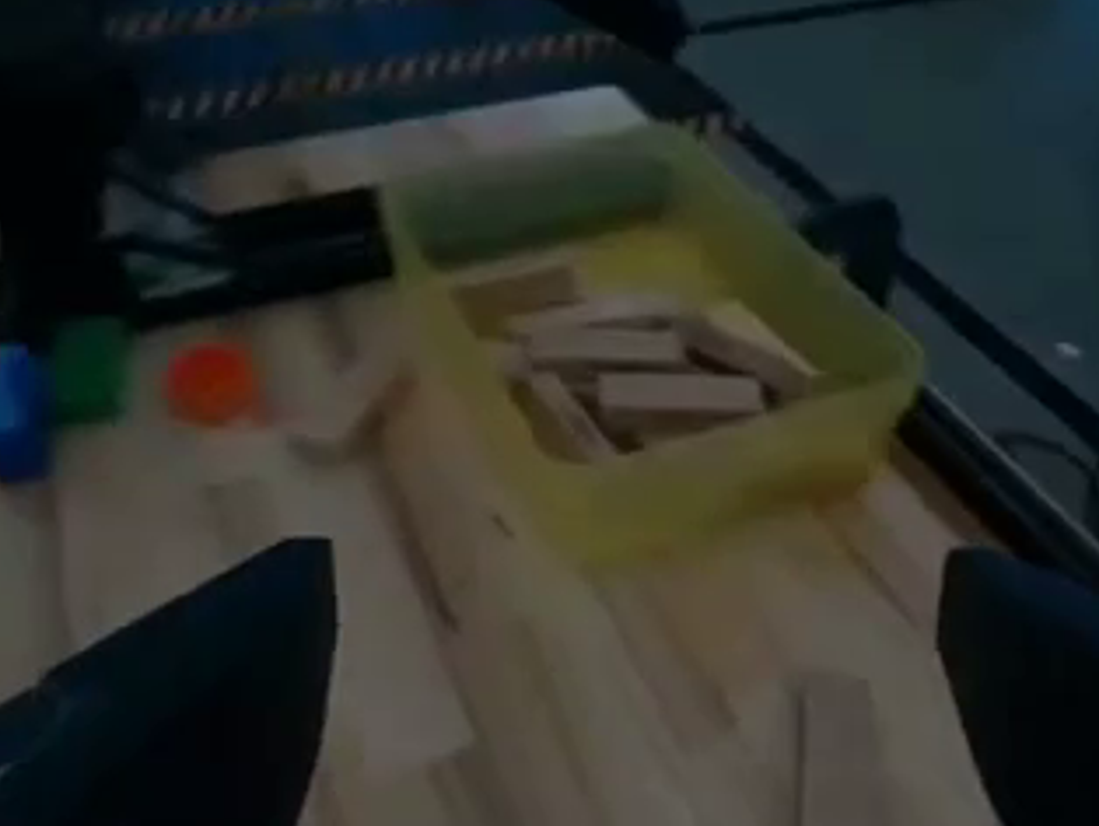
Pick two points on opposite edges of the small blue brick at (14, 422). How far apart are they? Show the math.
Actual size ≈ 6.6 cm
Edge pixels: (14, 348), (14, 481)
Apparent size = 481 - 348 = 133 px
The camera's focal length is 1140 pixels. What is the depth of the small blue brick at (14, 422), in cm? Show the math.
Distance = focal length × actual size / apparent size = 1140 × 6.6 / 133 = 56.6 cm
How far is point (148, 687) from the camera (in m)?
0.074
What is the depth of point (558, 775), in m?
0.418
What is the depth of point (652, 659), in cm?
45.7
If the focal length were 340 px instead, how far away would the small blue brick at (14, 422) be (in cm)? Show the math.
Distance = focal length × actual size / apparent size = 340 × 6.6 / 133 = 16.9 cm
